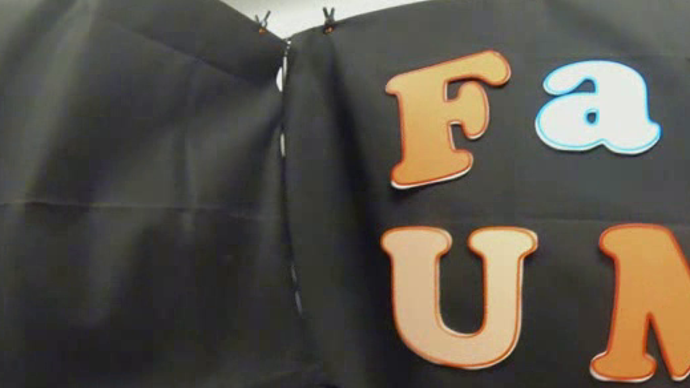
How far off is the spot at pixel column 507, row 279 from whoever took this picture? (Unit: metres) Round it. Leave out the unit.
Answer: 0.72
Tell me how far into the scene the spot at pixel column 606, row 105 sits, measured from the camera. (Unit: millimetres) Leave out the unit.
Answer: 677
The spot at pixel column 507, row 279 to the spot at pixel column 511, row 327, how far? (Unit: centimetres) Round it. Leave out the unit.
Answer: 10
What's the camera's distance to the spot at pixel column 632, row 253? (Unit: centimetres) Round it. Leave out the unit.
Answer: 59
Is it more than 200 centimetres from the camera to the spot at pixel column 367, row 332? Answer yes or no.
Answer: No.
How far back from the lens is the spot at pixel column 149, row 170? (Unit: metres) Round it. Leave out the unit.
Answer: 0.71
